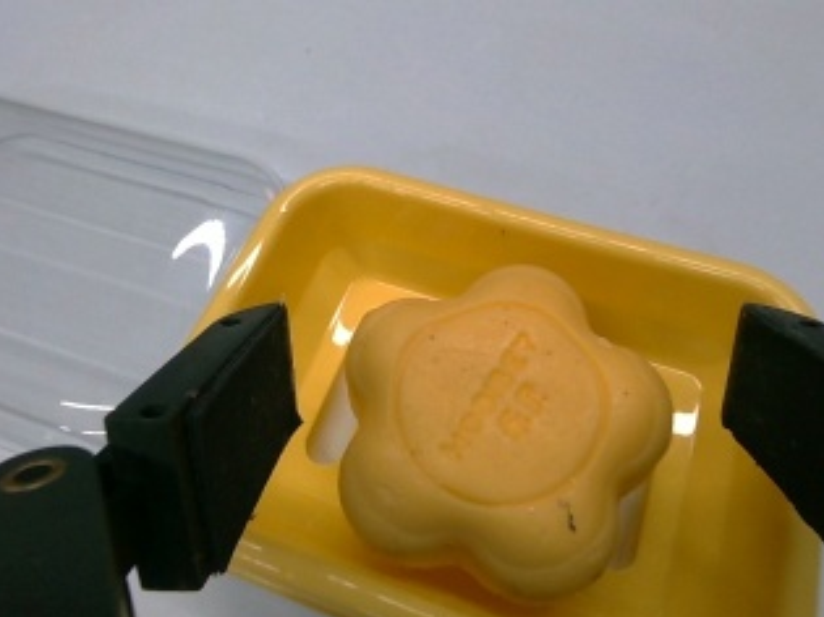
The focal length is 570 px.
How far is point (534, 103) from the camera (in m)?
0.20
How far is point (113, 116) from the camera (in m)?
0.20
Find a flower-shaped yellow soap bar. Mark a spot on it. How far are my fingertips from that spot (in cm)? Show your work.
Where the fingertips would meet: at (504, 346), depth ~ 11.2 cm
Flower-shaped yellow soap bar: at (511, 411), depth ~ 10.1 cm
Forward = object depth - fingertip depth = 10.1 - 11.2 = -1.1 cm
Right of the fingertips ~ 0.0 cm
Down from the fingertips ~ 1.1 cm
Total distance = sqrt(forward**2 + right**2 + down**2) = sqrt((-1.1)**2 + 0.0**2 + 1.1**2) = 1.6 cm
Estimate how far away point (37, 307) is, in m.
0.17
